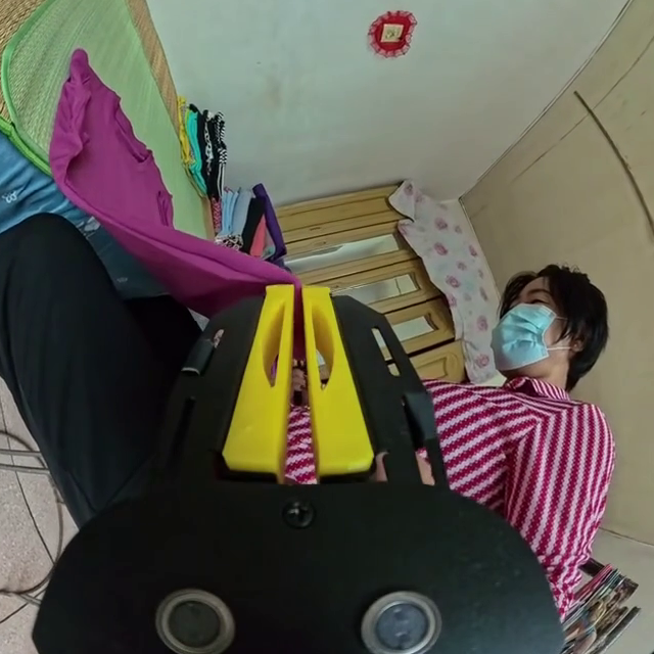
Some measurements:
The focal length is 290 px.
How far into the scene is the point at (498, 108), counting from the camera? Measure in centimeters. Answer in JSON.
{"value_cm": 205.9}

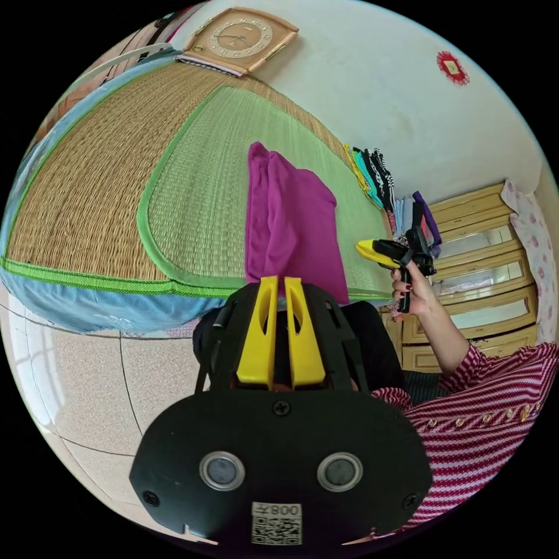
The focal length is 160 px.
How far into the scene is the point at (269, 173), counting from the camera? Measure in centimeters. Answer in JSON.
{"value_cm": 37.0}

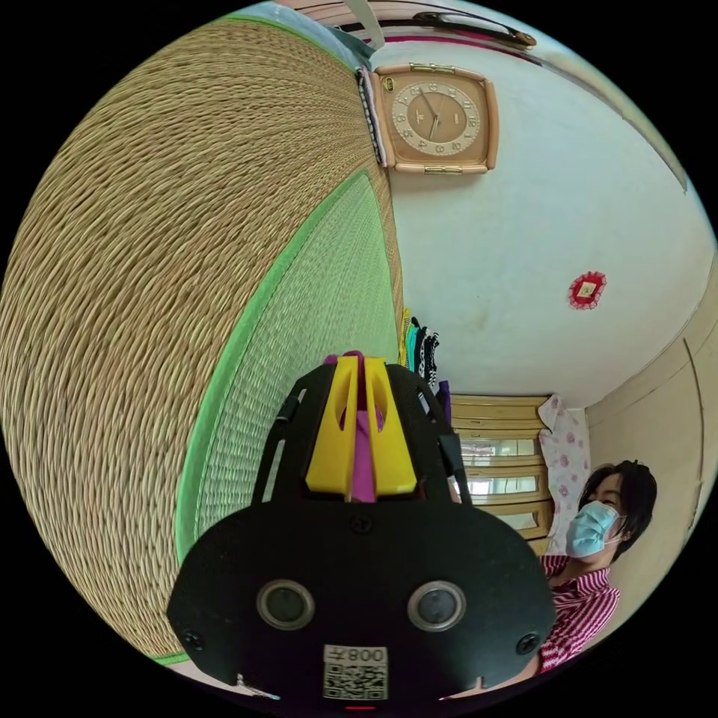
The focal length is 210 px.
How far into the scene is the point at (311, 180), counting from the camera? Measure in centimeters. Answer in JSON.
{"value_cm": 22.4}

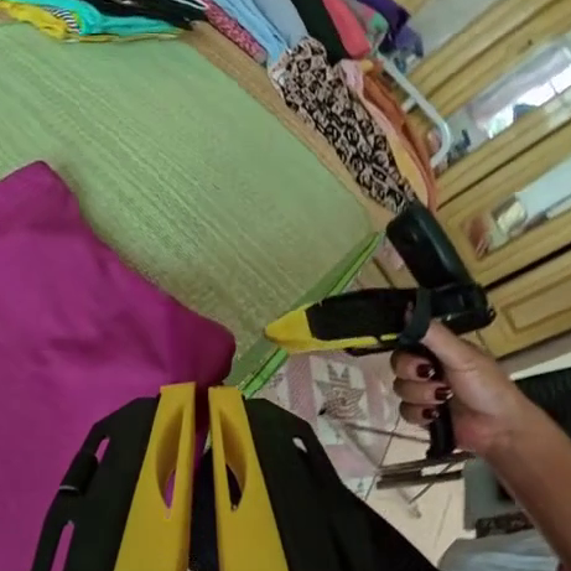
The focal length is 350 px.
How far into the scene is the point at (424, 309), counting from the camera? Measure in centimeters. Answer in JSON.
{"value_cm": 23.2}

